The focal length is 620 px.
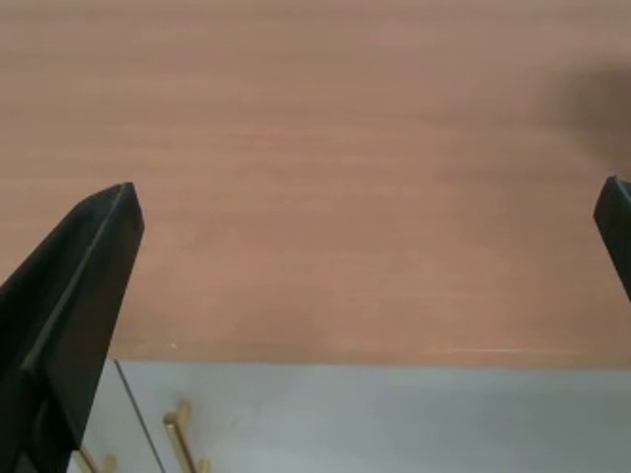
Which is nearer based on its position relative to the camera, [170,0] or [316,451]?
[316,451]

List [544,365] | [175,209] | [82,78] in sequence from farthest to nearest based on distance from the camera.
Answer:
[82,78] → [175,209] → [544,365]

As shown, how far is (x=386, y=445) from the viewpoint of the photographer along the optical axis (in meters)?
0.456

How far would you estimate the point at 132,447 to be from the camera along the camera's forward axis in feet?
1.532

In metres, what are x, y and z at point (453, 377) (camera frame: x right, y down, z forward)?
(0.085, 0.086, 0.378)

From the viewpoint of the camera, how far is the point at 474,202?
45.4 centimetres

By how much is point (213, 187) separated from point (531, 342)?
0.256m

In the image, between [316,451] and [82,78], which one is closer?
[316,451]

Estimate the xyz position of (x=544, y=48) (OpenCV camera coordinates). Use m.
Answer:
(0.237, -0.195, 0.624)

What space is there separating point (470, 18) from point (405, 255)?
0.383 m

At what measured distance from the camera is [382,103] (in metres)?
0.552

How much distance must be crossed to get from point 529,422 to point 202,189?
292mm

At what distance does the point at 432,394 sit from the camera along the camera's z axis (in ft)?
1.295

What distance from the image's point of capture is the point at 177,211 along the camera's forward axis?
1.501 ft

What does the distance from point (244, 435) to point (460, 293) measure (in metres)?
0.188

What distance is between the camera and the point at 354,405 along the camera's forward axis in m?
0.407

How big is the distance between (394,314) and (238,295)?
0.100 m

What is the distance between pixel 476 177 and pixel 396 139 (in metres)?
0.078

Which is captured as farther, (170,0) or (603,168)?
(170,0)

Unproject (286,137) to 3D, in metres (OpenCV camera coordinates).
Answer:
(-0.024, -0.084, 0.520)

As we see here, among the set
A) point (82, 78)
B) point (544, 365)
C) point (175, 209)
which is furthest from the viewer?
point (82, 78)

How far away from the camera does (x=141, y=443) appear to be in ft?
1.511

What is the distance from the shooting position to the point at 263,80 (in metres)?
0.588
